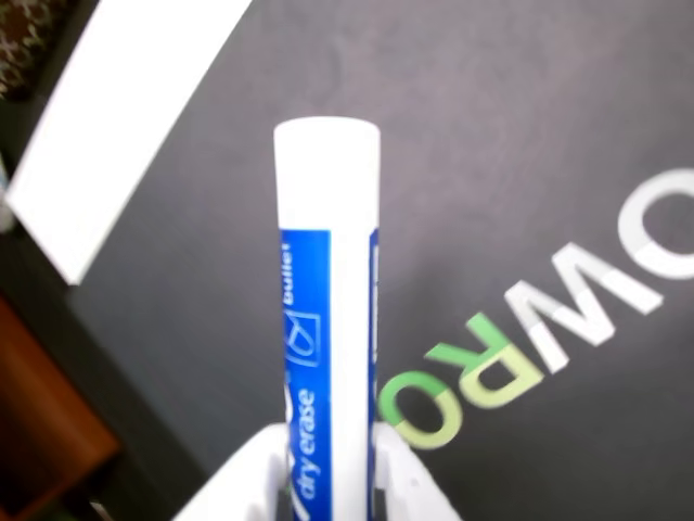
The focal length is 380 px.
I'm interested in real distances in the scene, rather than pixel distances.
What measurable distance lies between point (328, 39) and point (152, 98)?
0.105 meters

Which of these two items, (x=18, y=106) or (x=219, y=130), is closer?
(x=219, y=130)

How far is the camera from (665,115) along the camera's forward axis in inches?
5.26

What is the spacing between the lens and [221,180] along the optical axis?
0.202 metres

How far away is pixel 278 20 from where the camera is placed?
17.5 centimetres

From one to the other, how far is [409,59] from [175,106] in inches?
4.95

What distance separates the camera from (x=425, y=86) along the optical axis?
159 mm

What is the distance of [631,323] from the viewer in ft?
0.491

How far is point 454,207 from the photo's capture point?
16.4 cm

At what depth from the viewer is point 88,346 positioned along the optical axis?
264 millimetres

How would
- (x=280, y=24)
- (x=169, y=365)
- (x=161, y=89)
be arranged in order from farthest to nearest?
(x=169, y=365) > (x=161, y=89) > (x=280, y=24)

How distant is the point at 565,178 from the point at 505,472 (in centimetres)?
13.6

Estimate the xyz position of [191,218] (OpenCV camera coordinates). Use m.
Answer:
(-0.087, -0.026, 0.213)

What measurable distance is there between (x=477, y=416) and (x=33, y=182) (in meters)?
0.310

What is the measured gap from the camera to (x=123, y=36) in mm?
205

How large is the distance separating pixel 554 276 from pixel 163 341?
22.2 centimetres

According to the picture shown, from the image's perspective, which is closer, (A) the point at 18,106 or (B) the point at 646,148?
(B) the point at 646,148

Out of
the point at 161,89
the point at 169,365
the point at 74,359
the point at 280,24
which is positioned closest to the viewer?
the point at 280,24

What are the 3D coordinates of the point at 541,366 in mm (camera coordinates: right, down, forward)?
(86, 44, 164)

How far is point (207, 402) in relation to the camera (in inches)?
9.29

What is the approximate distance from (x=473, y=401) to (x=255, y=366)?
119 mm

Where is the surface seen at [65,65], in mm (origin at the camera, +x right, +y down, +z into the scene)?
(-168, -121, 224)

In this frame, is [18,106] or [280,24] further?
[18,106]
